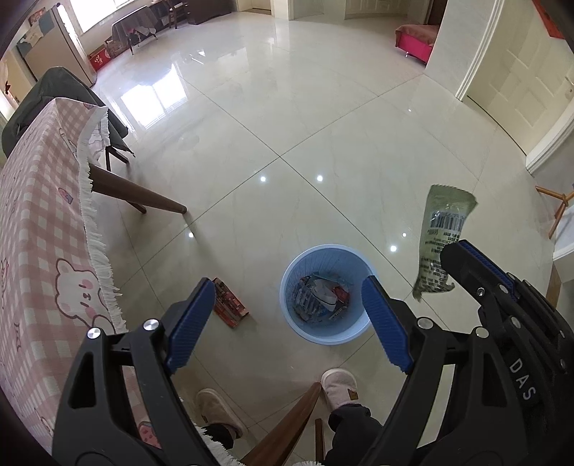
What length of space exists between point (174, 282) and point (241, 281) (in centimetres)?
27.7

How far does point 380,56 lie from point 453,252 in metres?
2.061

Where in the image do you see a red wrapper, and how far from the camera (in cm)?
(229, 303), 72.4 cm

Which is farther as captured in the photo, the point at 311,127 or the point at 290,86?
the point at 290,86

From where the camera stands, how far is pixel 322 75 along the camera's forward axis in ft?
4.062

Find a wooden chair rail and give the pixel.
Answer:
[287,422]

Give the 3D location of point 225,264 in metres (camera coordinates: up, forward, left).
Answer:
(-0.160, 0.784, 0.231)

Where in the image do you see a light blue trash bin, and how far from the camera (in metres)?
(327, 294), 0.661 metres

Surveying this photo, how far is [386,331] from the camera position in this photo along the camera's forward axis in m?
0.078

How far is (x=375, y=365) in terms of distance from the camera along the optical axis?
2.029 feet

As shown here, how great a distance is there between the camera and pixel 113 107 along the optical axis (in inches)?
52.95

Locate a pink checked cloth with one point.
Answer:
(39, 229)

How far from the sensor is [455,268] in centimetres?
9.6

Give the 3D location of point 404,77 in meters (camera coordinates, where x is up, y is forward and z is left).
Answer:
(1.101, 1.254, -0.892)

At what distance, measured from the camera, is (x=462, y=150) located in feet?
3.177

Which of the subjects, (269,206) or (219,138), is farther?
(219,138)

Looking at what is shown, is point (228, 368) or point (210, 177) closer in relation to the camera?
point (228, 368)

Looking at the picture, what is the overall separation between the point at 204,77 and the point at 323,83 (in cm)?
87.8

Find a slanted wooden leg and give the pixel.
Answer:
(140,195)

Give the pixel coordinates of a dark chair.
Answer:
(65, 93)

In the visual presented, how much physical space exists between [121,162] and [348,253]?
1.343m

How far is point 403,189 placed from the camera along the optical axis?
0.875m

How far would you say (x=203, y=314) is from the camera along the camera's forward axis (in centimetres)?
9.5
